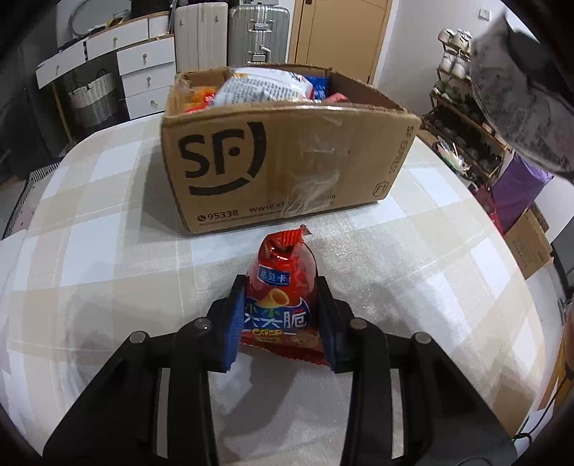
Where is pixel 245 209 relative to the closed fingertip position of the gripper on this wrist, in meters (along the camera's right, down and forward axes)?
(-0.028, -0.049, 0.044)

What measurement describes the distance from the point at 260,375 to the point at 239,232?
0.393 feet

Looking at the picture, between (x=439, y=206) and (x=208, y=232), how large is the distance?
28.8cm

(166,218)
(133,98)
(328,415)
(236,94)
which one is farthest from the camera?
(133,98)

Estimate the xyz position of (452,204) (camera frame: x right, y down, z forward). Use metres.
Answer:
(0.253, -0.034, 0.258)

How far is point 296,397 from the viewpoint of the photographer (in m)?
0.118

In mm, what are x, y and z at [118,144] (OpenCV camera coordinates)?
(-267, -135, 273)

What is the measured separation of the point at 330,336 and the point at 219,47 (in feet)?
4.405

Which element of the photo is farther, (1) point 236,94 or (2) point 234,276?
(2) point 234,276

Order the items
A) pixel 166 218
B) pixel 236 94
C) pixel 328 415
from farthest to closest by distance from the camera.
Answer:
pixel 166 218
pixel 236 94
pixel 328 415

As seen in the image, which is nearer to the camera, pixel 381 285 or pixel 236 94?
pixel 236 94

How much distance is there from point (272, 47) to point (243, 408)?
142.8 cm

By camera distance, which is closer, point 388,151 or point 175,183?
point 175,183

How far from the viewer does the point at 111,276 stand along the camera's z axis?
0.499ft

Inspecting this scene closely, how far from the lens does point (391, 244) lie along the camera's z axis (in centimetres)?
20.0

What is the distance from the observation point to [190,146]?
0.119 metres

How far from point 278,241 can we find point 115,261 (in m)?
0.158

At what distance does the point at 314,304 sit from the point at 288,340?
0.078ft

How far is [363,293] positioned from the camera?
0.552ft

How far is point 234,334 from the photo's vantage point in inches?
3.27

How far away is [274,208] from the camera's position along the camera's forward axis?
0.601 feet

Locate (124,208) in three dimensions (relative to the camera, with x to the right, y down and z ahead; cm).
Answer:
(-17.1, -2.1, 19.9)

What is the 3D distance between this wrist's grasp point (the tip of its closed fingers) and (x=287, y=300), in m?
0.025

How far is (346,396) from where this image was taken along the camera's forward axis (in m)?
0.119

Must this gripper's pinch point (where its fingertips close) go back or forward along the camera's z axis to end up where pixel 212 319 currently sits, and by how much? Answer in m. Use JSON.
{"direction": "back", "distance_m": 0.048}

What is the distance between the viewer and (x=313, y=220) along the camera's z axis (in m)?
0.208

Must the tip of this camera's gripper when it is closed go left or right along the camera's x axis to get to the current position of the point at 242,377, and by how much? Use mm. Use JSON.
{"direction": "left", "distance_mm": 26}
